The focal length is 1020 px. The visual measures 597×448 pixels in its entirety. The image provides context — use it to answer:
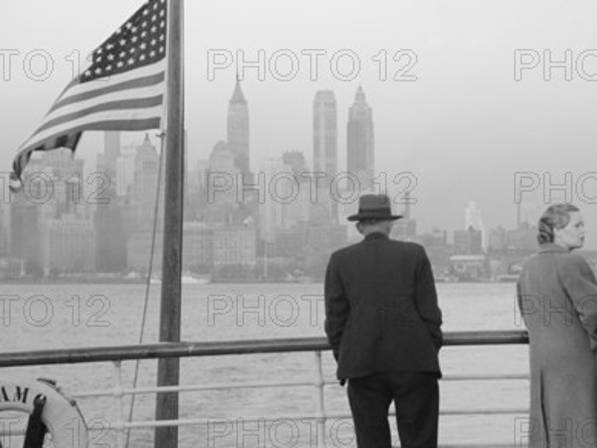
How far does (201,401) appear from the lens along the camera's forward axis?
39481 mm

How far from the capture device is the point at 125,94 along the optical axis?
7.42 m

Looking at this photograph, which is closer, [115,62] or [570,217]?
[570,217]

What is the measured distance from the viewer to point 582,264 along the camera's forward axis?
14.0ft

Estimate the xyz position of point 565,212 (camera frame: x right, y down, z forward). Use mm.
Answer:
(1149, -50, 4324)

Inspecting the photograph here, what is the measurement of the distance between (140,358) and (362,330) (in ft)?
3.81

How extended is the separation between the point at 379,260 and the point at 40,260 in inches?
2558

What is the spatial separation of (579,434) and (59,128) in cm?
461

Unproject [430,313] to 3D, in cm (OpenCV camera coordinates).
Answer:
(57, 39, 437)

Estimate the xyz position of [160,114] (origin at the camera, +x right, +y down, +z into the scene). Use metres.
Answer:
(-0.97, -0.77, 7.22)

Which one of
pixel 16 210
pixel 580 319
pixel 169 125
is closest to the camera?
pixel 580 319

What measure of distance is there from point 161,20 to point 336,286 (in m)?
3.53

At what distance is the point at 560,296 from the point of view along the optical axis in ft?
14.0

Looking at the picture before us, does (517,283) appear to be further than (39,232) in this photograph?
No

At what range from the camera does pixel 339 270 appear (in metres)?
4.48

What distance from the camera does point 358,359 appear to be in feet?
14.3

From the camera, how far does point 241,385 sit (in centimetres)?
491

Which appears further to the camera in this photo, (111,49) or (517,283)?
(111,49)

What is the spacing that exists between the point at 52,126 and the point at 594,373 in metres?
4.60

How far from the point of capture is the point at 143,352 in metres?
4.94

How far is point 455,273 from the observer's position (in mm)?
60735

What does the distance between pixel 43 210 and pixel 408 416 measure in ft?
201

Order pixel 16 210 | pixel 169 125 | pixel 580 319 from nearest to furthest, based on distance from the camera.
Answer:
1. pixel 580 319
2. pixel 169 125
3. pixel 16 210
